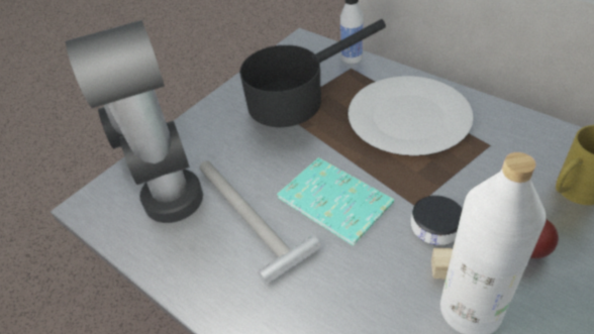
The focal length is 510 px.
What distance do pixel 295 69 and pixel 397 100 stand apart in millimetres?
240

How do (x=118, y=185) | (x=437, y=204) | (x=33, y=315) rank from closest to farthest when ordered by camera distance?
(x=437, y=204) → (x=118, y=185) → (x=33, y=315)

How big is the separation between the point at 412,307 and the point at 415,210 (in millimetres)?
164

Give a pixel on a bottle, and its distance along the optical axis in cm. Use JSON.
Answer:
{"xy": [492, 247], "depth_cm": 58.8}

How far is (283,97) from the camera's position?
1023 millimetres

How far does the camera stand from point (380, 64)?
3.980 ft

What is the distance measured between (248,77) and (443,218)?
530mm

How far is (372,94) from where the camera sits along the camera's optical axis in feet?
3.668

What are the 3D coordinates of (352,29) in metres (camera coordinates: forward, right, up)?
(1.161, 0.123, 0.310)

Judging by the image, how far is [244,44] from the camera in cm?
262.6

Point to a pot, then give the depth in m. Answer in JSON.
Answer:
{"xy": [290, 75], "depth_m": 1.181}

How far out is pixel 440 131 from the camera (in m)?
1.027

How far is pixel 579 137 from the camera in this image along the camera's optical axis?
2.850ft

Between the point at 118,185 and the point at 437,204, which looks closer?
the point at 437,204

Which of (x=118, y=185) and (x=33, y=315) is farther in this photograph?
(x=33, y=315)

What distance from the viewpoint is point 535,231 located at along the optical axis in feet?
1.877

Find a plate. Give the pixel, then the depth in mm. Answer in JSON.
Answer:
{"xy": [410, 115], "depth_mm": 1071}

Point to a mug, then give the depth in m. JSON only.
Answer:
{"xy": [590, 169], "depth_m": 0.829}

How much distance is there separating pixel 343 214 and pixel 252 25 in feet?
6.766

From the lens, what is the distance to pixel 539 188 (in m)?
0.916

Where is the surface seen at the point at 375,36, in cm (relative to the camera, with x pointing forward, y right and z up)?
(152.2, 23.0, 38.5)
